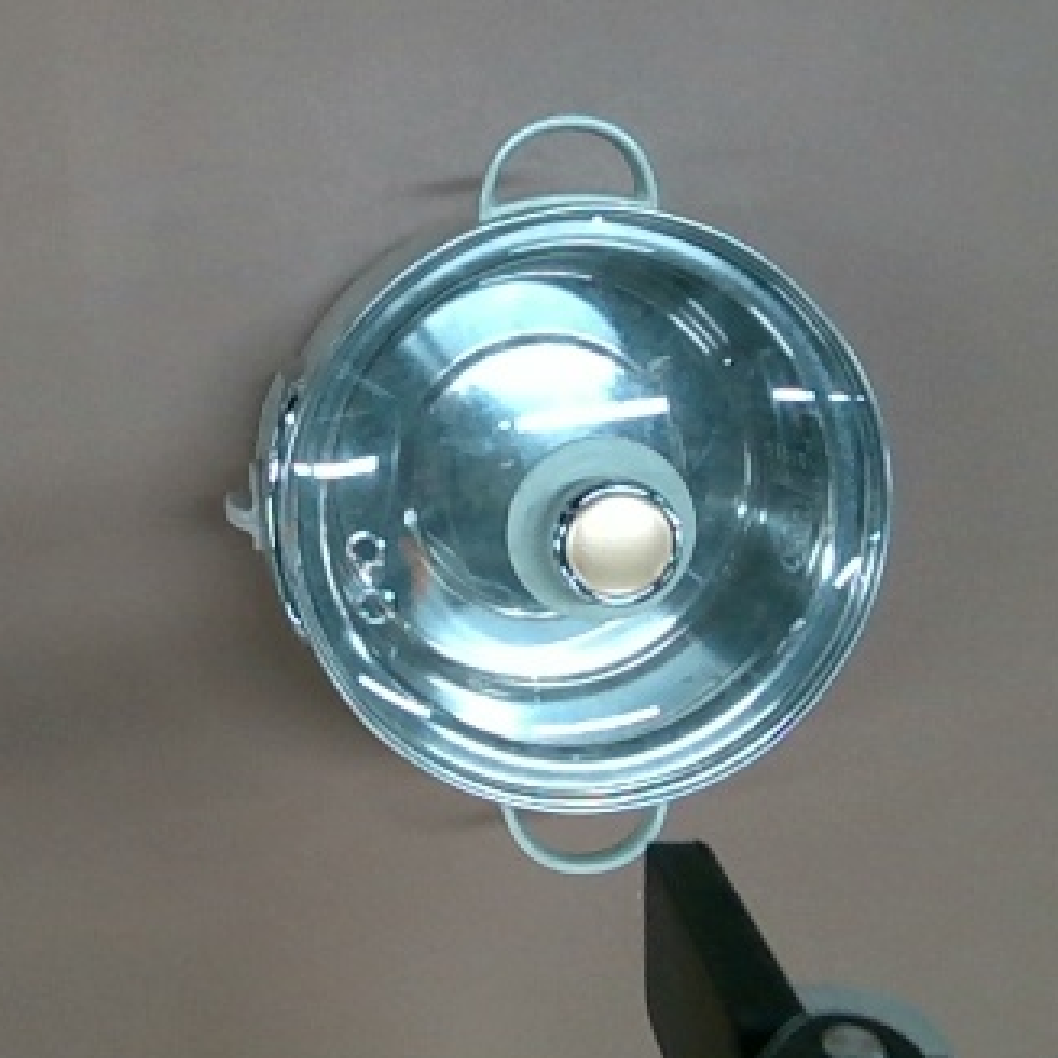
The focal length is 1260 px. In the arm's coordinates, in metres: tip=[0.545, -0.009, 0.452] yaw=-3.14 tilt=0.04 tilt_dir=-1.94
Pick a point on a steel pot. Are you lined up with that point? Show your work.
Steel pot: at (564, 503)
Going straight down, the gripper lands at: (313, 497)
Error right in the picture ≈ 0.090 m
Error up in the picture ≈ 0.005 m
Picture right, in the arm's axes = (cos(yaw), sin(yaw)) = (cos(-3.14), sin(-3.14)) = (-1.000, -0.002)
Picture up, in the arm's axes = (-sin(yaw), cos(yaw)) = (0.002, -1.000)
Move = error right × picture right + error up × picture up = 0.090 × (-1.000, -0.002) + 0.005 × (0.002, -1.000) = (-0.090, -0.005) m
New position = tip + move = (0.545, -0.009) + (-0.090, -0.005) = (0.455, -0.014) m
Length of the move = √((-0.090)² + (-0.005)²) = 0.090 m
Lined up (within 0.02 m)? 0.090 ≥ 0.02, so no
